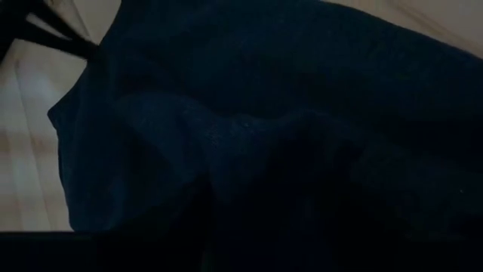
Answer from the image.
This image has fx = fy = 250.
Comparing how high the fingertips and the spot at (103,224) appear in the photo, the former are higher.
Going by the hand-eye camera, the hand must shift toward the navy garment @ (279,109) up.
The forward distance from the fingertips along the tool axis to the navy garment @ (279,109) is 3 centimeters.
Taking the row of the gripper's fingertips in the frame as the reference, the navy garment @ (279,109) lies above it.
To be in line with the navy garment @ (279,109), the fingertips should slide 1 centimeter right.
